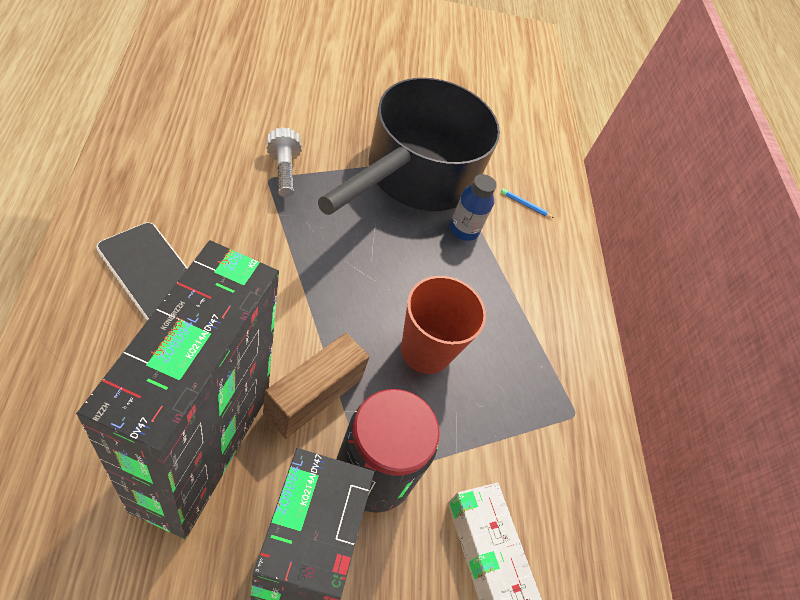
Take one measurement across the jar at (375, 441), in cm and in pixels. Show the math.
Real span ≈ 8.0 cm
Edge pixels: (349, 422), (421, 475)
Span in the image = √((421 - 349)² + (475 - 422)²) = 89 px
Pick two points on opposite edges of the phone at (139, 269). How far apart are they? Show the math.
Real span ≈ 7.3 cm
Edge pixels: (120, 283), (171, 247)
Span in the image = √((171 - 120)² + (283 - 247)²) = 62 px
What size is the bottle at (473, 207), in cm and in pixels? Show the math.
Real span ≈ 9.4 cm
Edge pixels: (459, 237), (489, 176)
Span in the image = √((489 - 459)² + (237 - 176)²) = 68 px
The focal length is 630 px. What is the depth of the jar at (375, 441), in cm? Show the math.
Depth = focal length × real span / span in the image = 630 × 8.0 / 89 = 56.6 cm
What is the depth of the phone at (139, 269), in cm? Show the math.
Depth = focal length × real span / span in the image = 630 × 7.3 / 62 = 74.2 cm
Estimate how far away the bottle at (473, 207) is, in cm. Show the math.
Depth = focal length × real span / span in the image = 630 × 9.4 / 68 = 87.1 cm
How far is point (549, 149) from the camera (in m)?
1.020
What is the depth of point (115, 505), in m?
0.595
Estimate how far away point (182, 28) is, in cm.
99.6
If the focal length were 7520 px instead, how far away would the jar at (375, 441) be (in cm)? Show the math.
Depth = focal length × real span / span in the image = 7520 × 8.0 / 89 = 676.0 cm
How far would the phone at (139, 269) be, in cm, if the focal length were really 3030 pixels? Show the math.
Depth = focal length × real span / span in the image = 3030 × 7.3 / 62 = 356.8 cm
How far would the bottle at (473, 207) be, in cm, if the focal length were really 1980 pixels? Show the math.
Depth = focal length × real span / span in the image = 1980 × 9.4 / 68 = 273.7 cm
